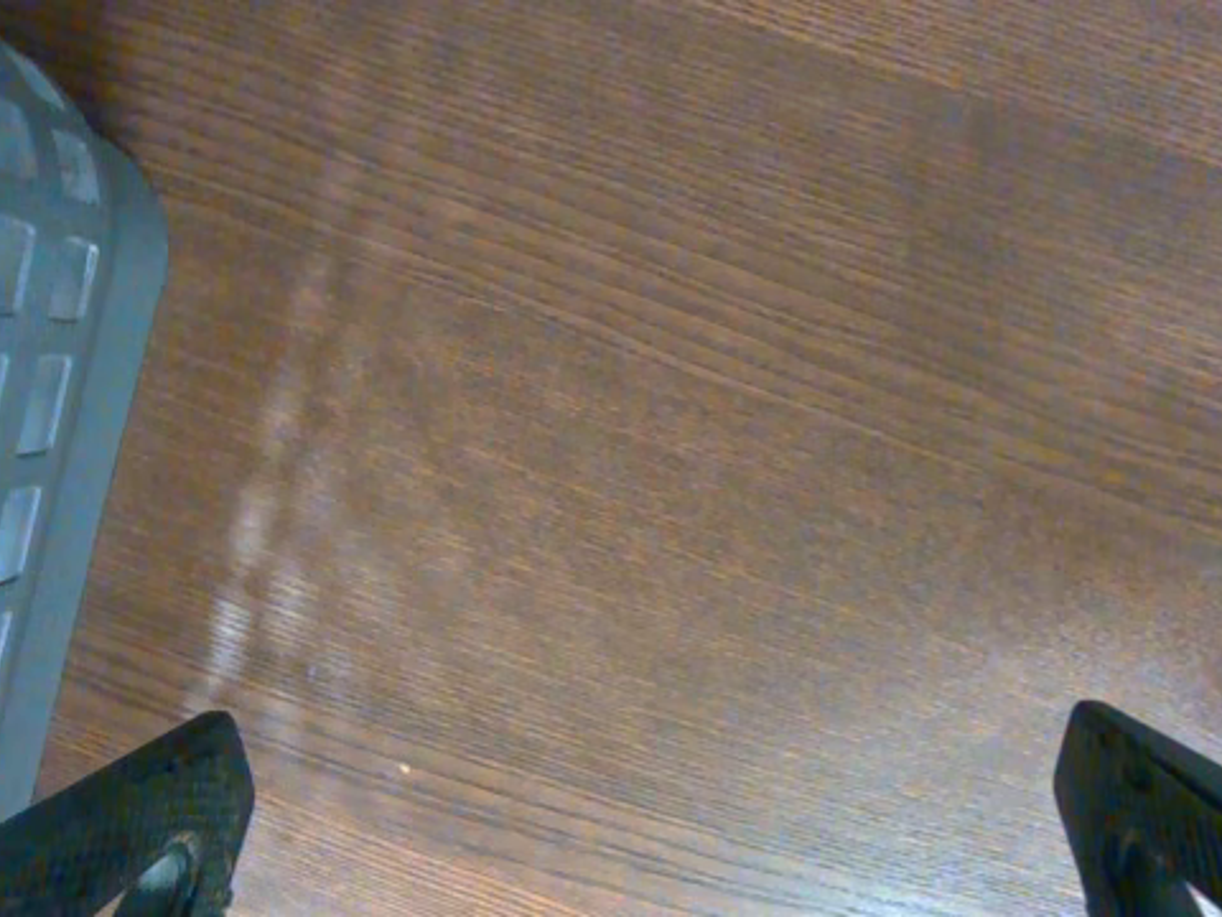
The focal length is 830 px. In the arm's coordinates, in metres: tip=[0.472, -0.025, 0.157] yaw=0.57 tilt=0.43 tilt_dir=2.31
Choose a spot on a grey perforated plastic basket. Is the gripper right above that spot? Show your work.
Grey perforated plastic basket: pixel (3, 225)
Spot straight below the gripper: (694, 549)
Offset right in the picture: about -0.153 m
Offset up in the picture: about 0.082 m
Picture right, in the arm's axes = (cos(yaw), sin(yaw)) = (cos(0.57), sin(0.57)) = (0.842, 0.540)
Picture up, in the arm's axes = (-sin(yaw), cos(yaw)) = (-0.540, 0.842)
Move = offset right * picture right + offset up * picture up = -0.153 * (0.842, 0.540) + 0.082 * (-0.540, 0.842) = (-0.173, -0.014) m
Target = tip + move = (0.472, -0.025) + (-0.173, -0.014) = (0.299, -0.039) m
Distance to move = sqrt((-0.173)^2 + (-0.014)^2) = 0.174 m
Lined up (within 0.02 m)? 0.174 >= 0.02, so no
